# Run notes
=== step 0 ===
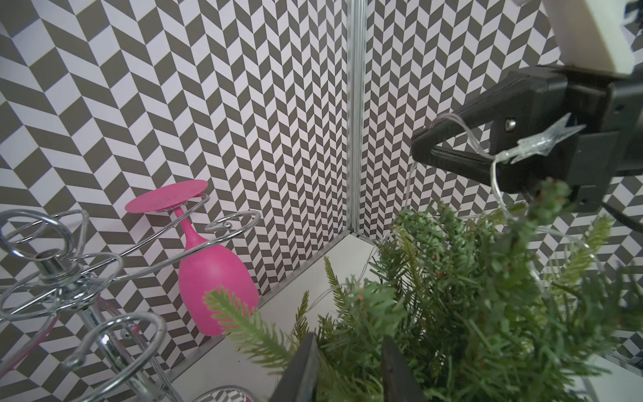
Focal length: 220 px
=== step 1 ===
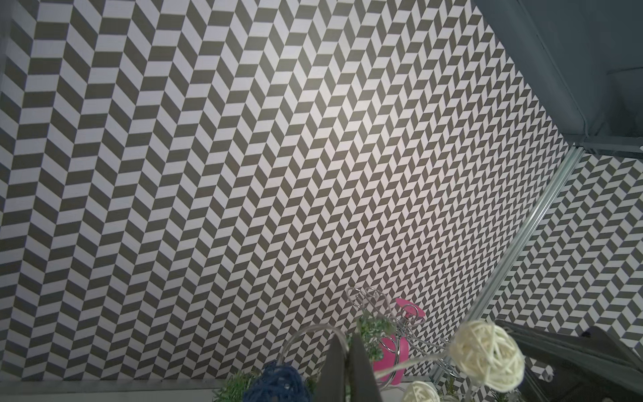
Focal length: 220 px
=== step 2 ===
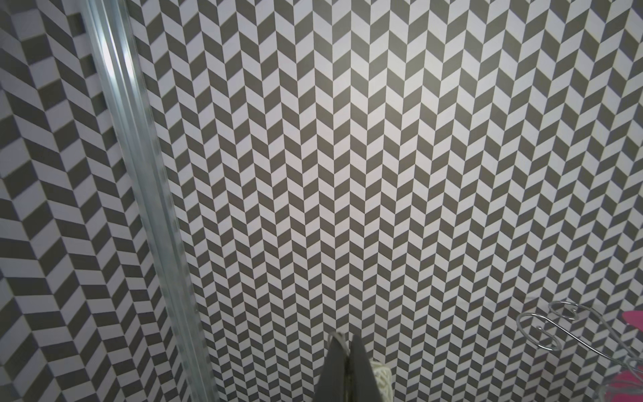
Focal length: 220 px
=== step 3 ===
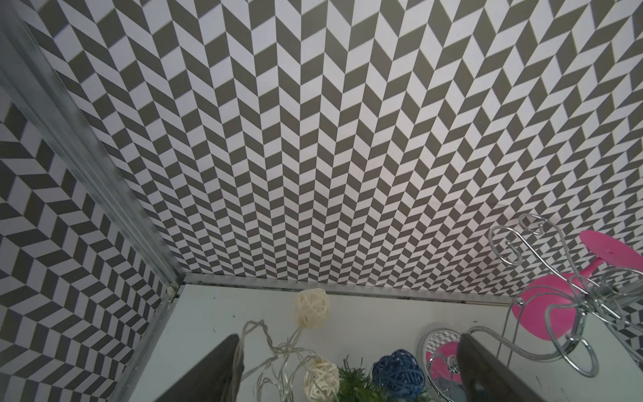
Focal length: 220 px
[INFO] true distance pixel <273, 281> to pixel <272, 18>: 48.9 cm
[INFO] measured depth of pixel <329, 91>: 27.5 cm
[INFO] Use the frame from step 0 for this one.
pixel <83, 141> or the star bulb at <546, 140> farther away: Pixel <83, 141>
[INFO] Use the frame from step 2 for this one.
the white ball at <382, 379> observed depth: 7.2 cm
